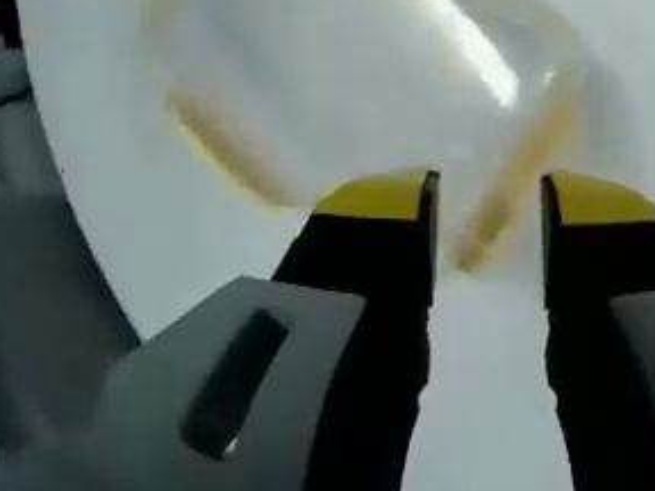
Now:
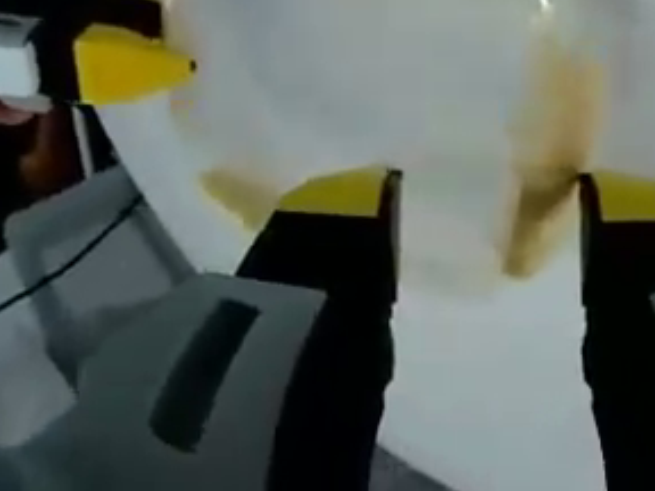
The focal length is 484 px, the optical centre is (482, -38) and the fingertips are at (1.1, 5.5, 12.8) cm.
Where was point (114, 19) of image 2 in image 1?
out of view
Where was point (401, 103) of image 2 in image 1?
[380, 93]
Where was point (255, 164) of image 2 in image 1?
[217, 100]
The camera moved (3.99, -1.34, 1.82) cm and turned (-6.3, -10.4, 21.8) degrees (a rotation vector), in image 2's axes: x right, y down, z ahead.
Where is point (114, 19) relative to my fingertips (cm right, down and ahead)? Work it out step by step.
Match in image 1: out of view, so can't triangulate
Estimated depth ≈ 18.1 cm
Right of the camera ≈ -17.6 cm
Down from the camera ≈ 2.7 cm
From the fingertips = (right, down, depth) − fingertips = (-17.6, 2.7, 18.1) − (1.1, 5.5, 12.8) = (-18.7, -2.8, 5.3) cm
Between the fingers? no
